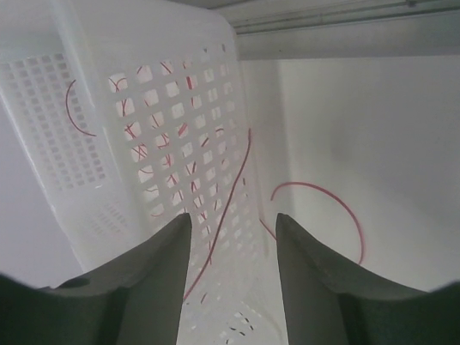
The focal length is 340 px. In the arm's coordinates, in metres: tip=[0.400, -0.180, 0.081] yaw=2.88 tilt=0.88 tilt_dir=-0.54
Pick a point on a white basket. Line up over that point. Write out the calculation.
White basket: at (117, 82)
Going straight down, the gripper lands at: (333, 157)
Offset right in the image ~ -0.037 m
Offset up in the image ~ 0.058 m
Image right, in the arm's axes = (cos(yaw), sin(yaw)) = (cos(2.88), sin(2.88)) = (-0.966, 0.259)
Image up, in the arm's axes = (-sin(yaw), cos(yaw)) = (-0.259, -0.966)
Move = offset right * image right + offset up * image up = -0.037 * (-0.966, 0.259) + 0.058 * (-0.259, -0.966) = (0.021, -0.066) m
New position = tip + move = (0.400, -0.180) + (0.021, -0.066) = (0.421, -0.246) m
Distance to move = sqrt(0.021**2 + (-0.066)**2) = 0.069 m
Lined up before moving (within 0.02 m)? 0.069 >= 0.02, so no
